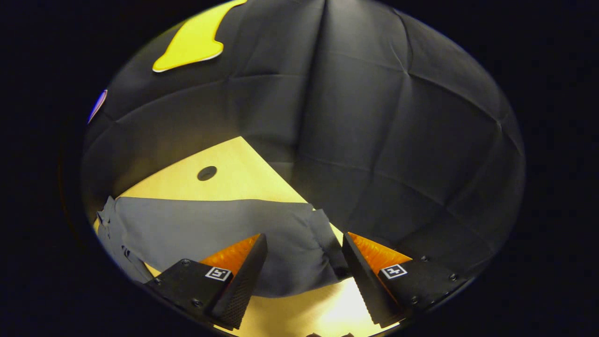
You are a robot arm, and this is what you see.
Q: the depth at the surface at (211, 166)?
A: ~35.2 centimeters
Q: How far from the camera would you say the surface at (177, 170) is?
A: ~33.8 centimeters
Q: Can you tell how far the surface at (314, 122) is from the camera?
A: ~46.3 centimeters
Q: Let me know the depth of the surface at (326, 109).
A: ~41.8 centimeters
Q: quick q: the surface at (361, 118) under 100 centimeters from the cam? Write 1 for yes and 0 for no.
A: 1
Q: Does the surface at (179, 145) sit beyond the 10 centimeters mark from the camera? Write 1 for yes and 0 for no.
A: 1
